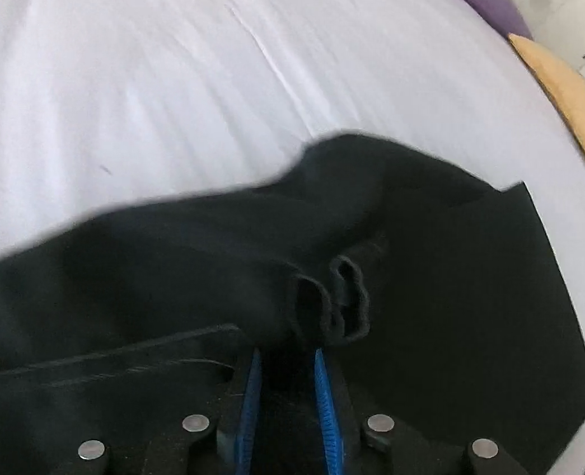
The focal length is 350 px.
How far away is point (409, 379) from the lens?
142 mm

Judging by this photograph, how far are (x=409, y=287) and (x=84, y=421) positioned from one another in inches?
5.98

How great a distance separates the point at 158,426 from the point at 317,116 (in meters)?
0.18

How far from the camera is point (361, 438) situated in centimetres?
6.9

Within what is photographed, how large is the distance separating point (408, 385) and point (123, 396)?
120mm

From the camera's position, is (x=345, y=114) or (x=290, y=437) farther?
(x=345, y=114)

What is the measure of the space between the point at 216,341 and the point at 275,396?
29mm

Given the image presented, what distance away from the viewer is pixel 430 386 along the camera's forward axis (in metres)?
0.14

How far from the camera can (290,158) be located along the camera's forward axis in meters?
0.18

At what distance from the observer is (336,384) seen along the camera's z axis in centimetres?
9.1

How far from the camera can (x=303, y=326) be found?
12.6 cm

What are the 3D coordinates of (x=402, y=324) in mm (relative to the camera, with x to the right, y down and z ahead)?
(51, 40, 152)

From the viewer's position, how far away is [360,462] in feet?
0.20

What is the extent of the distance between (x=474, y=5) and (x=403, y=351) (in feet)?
2.79

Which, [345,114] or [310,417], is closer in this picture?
[310,417]

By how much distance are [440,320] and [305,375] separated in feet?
0.27

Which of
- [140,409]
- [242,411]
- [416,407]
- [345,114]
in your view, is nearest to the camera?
[242,411]

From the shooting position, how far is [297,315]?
0.414 ft

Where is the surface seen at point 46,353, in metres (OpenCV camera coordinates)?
(-0.088, 0.038, 0.095)

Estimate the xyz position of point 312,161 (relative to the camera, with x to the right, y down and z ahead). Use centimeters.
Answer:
(1.0, -3.9, 17.4)

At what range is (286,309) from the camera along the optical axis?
125 mm

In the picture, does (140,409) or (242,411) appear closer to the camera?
(242,411)

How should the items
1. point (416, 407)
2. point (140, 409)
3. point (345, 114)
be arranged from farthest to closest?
point (345, 114)
point (416, 407)
point (140, 409)
